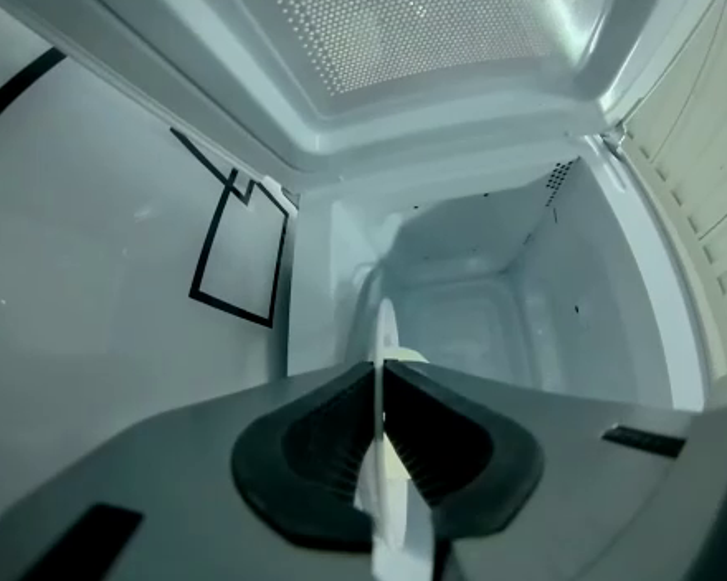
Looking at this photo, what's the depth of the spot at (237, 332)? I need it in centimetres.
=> 13.8 centimetres.
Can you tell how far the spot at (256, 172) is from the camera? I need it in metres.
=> 0.133 metres.
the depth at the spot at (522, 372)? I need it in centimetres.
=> 31.2 centimetres.
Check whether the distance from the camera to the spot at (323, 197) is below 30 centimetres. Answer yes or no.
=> Yes.
